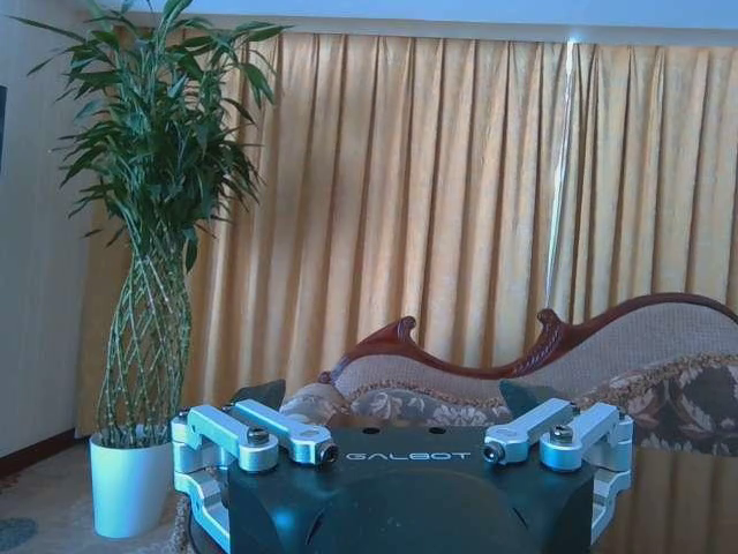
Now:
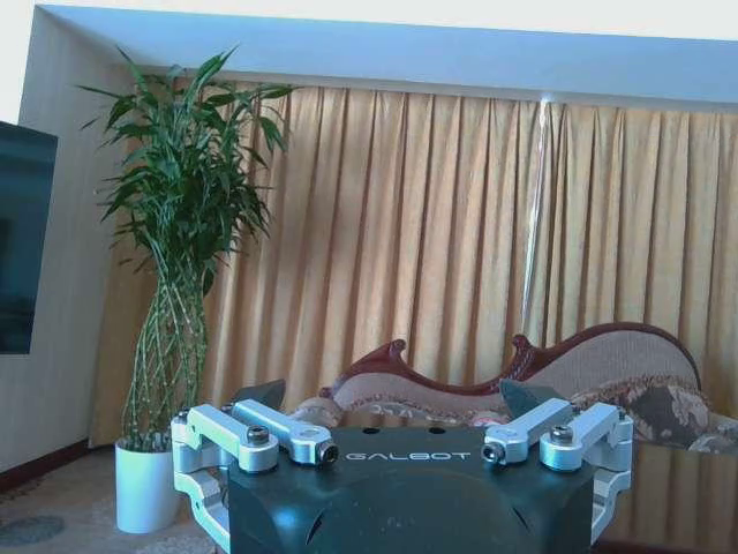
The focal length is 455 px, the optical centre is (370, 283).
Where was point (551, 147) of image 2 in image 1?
[579, 95]
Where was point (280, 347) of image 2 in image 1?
[278, 328]
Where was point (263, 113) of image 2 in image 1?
[252, 61]
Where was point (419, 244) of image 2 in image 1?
[429, 209]
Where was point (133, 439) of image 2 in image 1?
[109, 433]
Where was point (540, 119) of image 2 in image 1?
[566, 63]
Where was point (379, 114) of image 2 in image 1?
[383, 63]
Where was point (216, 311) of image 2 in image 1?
[206, 288]
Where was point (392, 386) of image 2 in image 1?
[401, 369]
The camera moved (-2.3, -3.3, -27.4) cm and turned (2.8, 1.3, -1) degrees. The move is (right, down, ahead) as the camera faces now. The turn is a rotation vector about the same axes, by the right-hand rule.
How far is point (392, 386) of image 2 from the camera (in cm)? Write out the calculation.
Same point in image 1: (401, 369)
Lens distortion: small
Corrected for the turn = (401, 369) rotated by (-2.8, -1.3, 1) degrees = (389, 393)
Disparity in y = 393 - 386 = 7 px, too small to triangulate
Depth ≈ 204.0 cm
